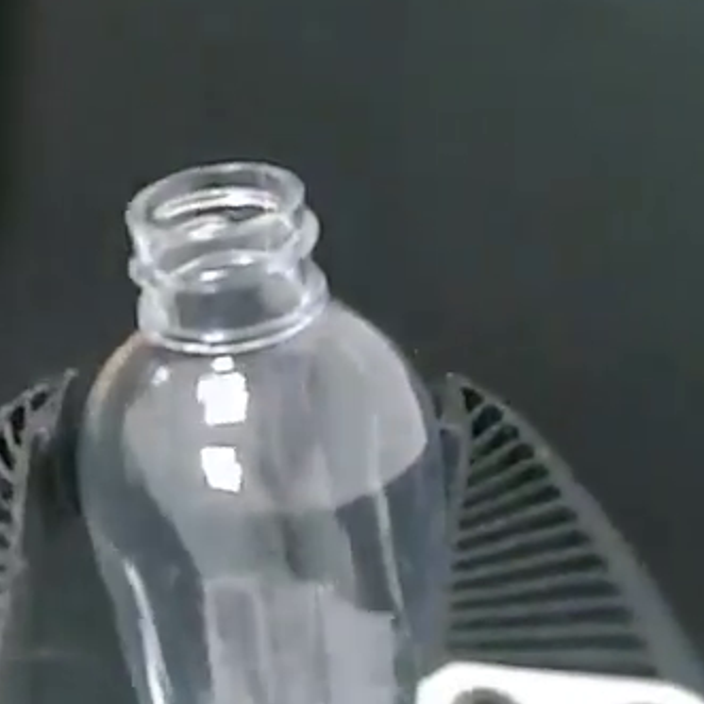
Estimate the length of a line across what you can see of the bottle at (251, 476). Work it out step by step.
True size ≈ 4.4 cm
Edges: (79, 476), (441, 476)
Size in the image = 441 - 79 = 362 px
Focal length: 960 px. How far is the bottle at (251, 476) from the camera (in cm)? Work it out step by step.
Distance = focal length · true size / size in the image = 960 · 4.4 / 362 = 11.7 cm
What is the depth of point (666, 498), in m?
0.278
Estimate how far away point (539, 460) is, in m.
0.109
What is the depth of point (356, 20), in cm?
35.6
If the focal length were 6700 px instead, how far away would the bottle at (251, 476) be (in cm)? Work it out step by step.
Distance = focal length · true size / size in the image = 6700 · 4.4 / 362 = 81.4 cm
